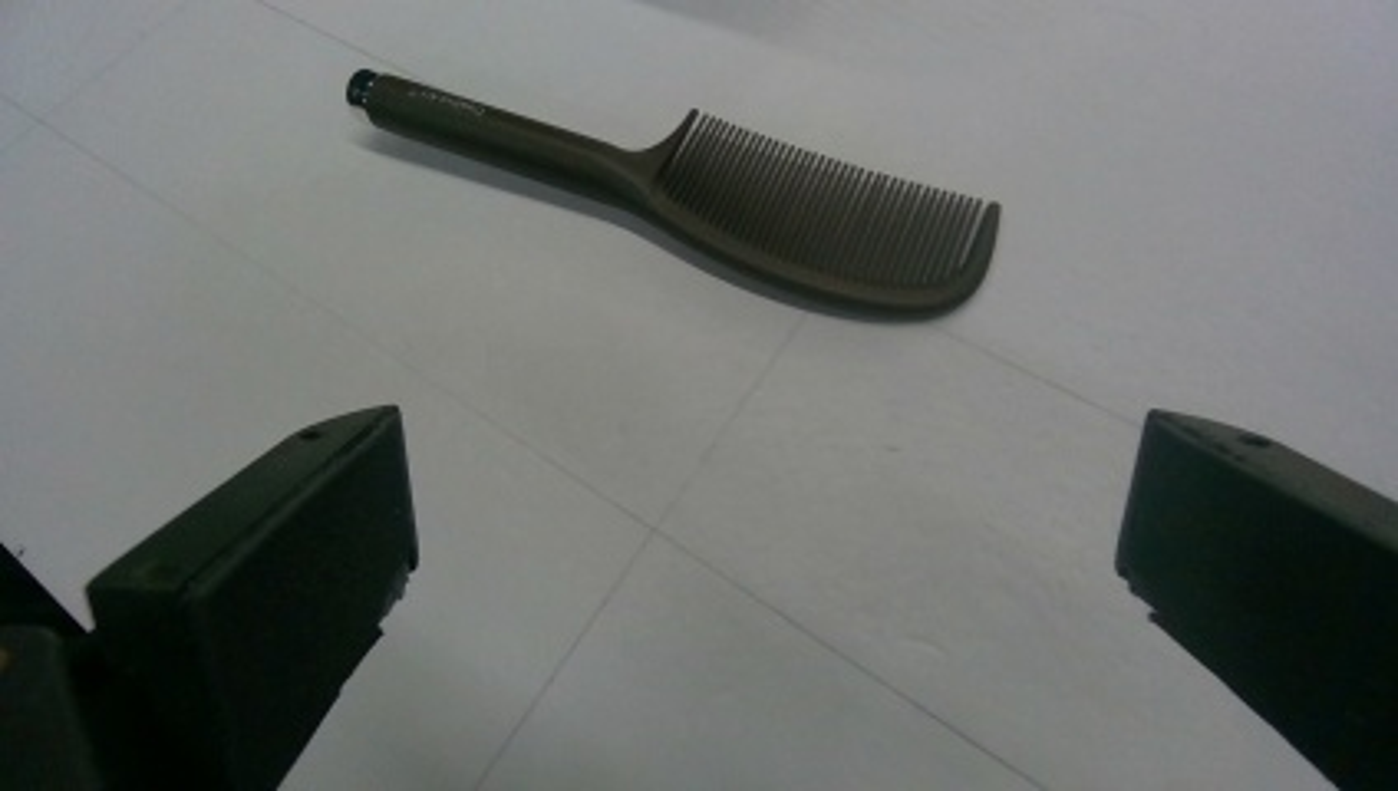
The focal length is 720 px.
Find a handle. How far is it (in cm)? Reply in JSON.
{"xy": [450, 123], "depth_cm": 23.7}
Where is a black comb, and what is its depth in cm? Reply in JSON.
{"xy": [862, 238], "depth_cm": 21.7}
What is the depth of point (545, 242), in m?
0.23
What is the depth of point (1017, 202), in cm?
22.0
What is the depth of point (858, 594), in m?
0.18
